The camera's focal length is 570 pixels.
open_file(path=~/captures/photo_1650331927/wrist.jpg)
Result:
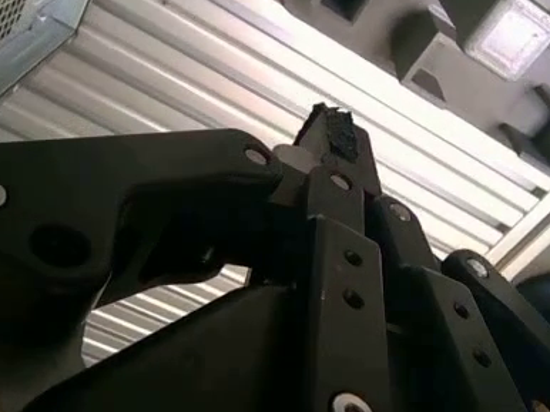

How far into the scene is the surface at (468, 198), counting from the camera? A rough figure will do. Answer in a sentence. The z-distance from the camera to the surface at (468, 198) is 42 centimeters.
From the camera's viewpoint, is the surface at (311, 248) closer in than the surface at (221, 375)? nope
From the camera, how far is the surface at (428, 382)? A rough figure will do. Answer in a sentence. The scene depth at the surface at (428, 382) is 8 centimeters.
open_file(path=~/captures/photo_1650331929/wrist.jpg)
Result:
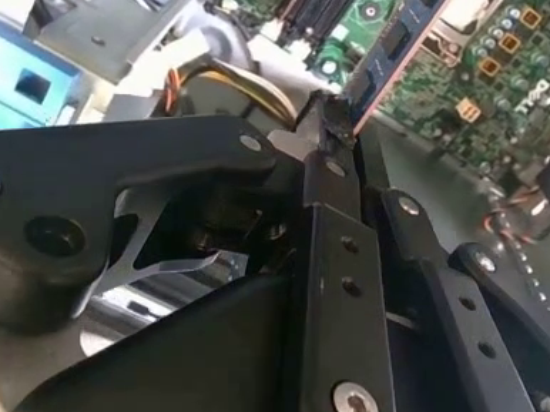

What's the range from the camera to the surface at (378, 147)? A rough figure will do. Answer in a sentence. Seen from the camera, the surface at (378, 147) lies at a depth of 15 centimeters.
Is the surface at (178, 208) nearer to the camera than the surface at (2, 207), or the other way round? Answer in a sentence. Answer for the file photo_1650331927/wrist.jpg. Of the surface at (2, 207) and the surface at (178, 208), the shallower in depth is the surface at (2, 207).
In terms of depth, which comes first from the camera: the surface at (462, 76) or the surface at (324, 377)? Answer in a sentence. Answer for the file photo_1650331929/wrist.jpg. Of the surface at (462, 76) and the surface at (324, 377), nearest the camera position is the surface at (324, 377).
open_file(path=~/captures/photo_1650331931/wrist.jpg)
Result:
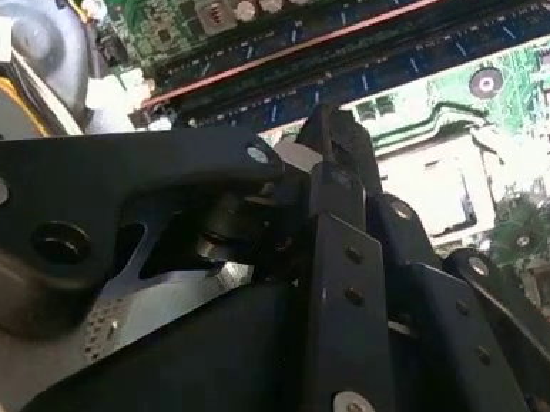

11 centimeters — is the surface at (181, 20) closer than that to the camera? nope
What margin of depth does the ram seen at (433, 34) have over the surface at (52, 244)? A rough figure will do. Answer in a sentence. Relative to the camera, the ram seen at (433, 34) is deeper than the surface at (52, 244) by 10 centimeters.
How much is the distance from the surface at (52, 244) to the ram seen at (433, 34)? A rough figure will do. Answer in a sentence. The distance of the surface at (52, 244) from the ram seen at (433, 34) is about 14 centimeters.
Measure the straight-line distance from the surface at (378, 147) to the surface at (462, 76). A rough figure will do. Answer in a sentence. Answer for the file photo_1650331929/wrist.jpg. Measured point to point, the surface at (378, 147) and the surface at (462, 76) are 23 centimeters apart.
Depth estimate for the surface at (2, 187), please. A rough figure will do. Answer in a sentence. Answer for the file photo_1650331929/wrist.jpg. In camera coordinates, the surface at (2, 187) has a depth of 7 centimeters.
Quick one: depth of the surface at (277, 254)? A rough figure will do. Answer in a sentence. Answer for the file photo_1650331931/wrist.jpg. The surface at (277, 254) lies at roughly 10 centimeters from the camera.
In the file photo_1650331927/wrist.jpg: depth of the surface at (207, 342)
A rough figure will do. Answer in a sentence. The camera sees the surface at (207, 342) at a depth of 7 centimeters.
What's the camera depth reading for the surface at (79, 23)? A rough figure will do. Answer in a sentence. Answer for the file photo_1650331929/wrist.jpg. The surface at (79, 23) appears at a camera distance of 23 centimeters.
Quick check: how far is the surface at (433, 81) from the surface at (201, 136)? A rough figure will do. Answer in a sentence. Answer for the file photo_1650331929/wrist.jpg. The surface at (201, 136) lies at a distance from the surface at (433, 81) of about 28 centimeters.
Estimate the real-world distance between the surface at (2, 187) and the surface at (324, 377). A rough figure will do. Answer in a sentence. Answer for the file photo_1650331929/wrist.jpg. The distance of the surface at (2, 187) from the surface at (324, 377) is about 5 centimeters.
